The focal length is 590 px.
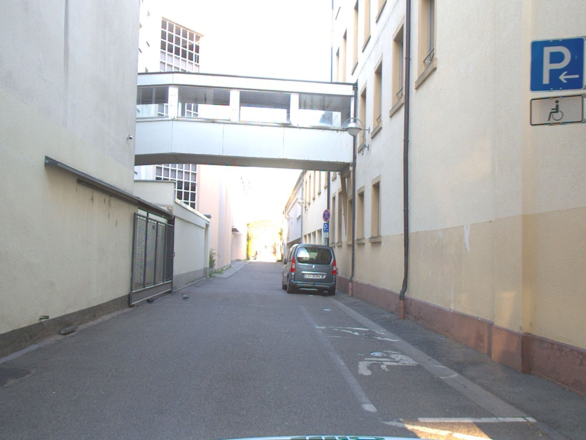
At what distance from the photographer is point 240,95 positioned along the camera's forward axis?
2063 centimetres

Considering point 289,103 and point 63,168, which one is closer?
point 63,168

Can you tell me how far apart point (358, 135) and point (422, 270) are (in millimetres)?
7238

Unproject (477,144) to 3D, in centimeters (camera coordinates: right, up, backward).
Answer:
(275, 107, -875)

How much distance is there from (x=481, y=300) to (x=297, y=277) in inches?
527

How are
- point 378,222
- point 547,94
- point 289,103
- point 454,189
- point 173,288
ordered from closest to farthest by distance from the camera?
point 547,94 < point 454,189 < point 378,222 < point 173,288 < point 289,103

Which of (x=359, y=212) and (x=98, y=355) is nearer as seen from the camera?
(x=98, y=355)

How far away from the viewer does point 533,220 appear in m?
6.76

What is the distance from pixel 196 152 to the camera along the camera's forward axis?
66.7 ft

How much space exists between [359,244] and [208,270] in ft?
46.8

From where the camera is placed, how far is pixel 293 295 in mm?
21370

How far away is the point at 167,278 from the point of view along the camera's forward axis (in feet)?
58.4

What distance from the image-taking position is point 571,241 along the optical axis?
5.98 metres

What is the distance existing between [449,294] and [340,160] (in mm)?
11280

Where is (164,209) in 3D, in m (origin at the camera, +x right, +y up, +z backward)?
(-4.12, 0.34, -19.13)

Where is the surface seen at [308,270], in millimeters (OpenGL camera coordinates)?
(565, -1751, -21498)

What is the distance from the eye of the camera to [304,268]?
2150 centimetres

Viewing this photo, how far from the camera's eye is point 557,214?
20.5ft

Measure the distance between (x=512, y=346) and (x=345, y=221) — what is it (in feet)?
53.8

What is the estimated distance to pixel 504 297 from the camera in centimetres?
733

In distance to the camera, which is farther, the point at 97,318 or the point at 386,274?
the point at 386,274

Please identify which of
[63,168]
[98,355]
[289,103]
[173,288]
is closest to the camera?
[98,355]

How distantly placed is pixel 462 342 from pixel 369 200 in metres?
9.35
